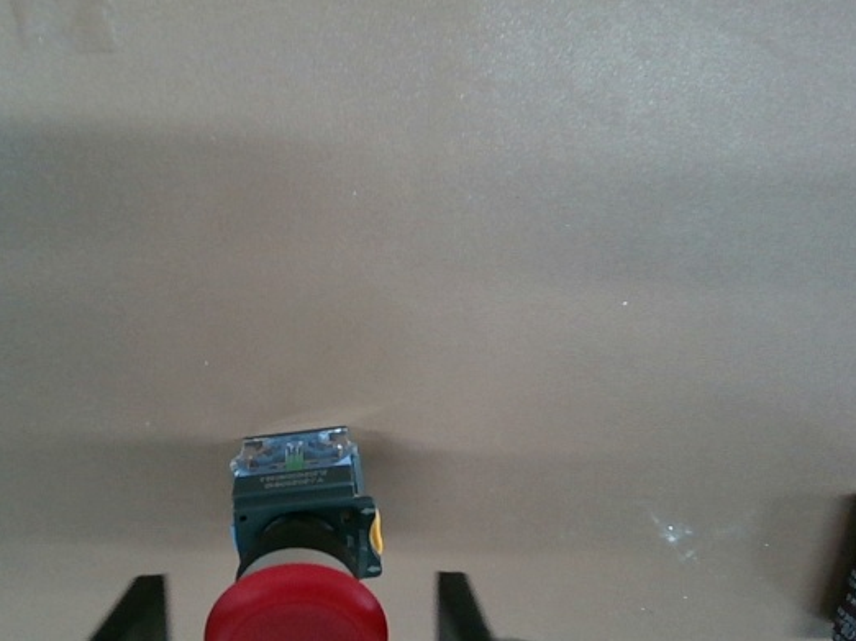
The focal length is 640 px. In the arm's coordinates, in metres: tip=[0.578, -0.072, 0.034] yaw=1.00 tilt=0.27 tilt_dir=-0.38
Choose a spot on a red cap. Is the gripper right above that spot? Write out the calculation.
Red cap: pixel (295, 640)
Going straight down, the gripper lands at: (303, 601)
Offset right in the picture ≈ -0.001 m
Offset up in the picture ≈ 0.018 m (measured in the arm's xy plane; from this camera angle, the point appears below the landing spot)
Picture right, in the arm's axes = (cos(yaw), sin(yaw)) = (cos(1.00), sin(1.00)) = (0.540, 0.841)
Picture up, in the arm's axes = (-sin(yaw), cos(yaw)) = (-0.841, 0.540)
Move = offset right * picture right + offset up * picture up = -0.001 * (0.540, 0.841) + 0.018 * (-0.841, 0.540) = (-0.016, 0.009) m
New position = tip + move = (0.578, -0.072) + (-0.016, 0.009) = (0.562, -0.063) m
Length of the move = sqrt((-0.016)^2 + 0.009^2) = 0.018 m
Lined up (within 0.02 m)? 0.018 < 0.02, so yes
